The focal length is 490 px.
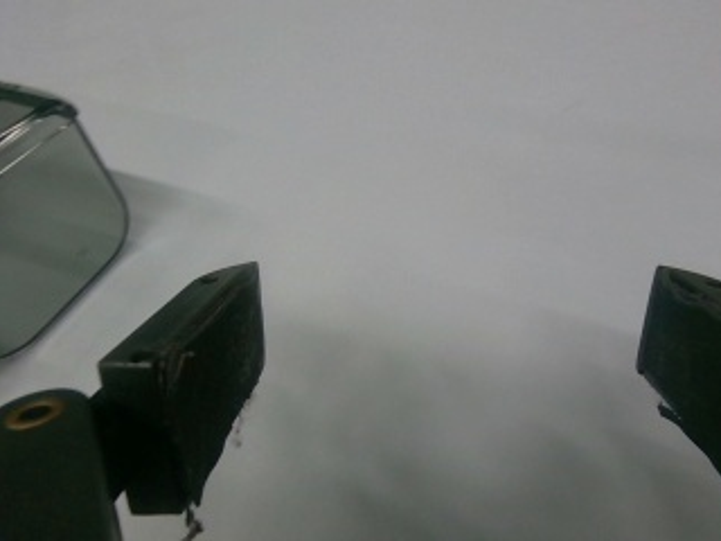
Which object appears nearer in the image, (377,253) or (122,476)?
(122,476)

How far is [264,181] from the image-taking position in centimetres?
18.6

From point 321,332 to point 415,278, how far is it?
0.109 feet

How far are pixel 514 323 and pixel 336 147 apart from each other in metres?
0.102

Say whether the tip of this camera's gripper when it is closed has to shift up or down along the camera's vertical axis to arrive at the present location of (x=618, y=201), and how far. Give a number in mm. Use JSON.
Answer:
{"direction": "up", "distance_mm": 30}

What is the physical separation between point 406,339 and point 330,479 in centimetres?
4.1

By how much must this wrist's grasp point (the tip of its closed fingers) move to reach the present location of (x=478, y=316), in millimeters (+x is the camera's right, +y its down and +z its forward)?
(15, 7, 27)

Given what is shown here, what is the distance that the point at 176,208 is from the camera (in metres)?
0.180

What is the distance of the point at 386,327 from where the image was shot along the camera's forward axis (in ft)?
0.456

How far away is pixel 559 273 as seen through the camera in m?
0.145

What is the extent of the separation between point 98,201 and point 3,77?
0.529 ft

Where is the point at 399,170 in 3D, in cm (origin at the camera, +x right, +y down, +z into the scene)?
(1.5, -3.8, 18.4)

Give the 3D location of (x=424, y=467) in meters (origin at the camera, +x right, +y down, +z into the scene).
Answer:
(0.015, 0.046, 0.113)

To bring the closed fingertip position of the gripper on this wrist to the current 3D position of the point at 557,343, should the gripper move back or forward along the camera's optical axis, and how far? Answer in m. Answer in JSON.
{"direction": "forward", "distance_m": 0.019}

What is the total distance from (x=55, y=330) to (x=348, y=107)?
13.8cm

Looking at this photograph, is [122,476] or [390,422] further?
[390,422]

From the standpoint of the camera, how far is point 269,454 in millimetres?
119

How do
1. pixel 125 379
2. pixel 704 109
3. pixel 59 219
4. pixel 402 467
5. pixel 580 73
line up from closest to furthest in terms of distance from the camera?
pixel 125 379 → pixel 402 467 → pixel 59 219 → pixel 704 109 → pixel 580 73

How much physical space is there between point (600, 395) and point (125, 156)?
0.631 feet

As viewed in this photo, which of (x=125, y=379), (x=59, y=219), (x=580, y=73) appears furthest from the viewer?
(x=580, y=73)

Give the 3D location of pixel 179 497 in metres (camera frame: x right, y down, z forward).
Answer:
(-0.025, 0.032, 0.070)

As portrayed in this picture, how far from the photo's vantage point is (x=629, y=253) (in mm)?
147

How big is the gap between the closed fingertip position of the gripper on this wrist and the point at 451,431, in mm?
34

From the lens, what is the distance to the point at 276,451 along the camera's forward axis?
0.119 meters

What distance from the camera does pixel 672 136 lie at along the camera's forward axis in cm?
18.3

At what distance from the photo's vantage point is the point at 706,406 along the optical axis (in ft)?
0.239

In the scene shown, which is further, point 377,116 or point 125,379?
point 377,116
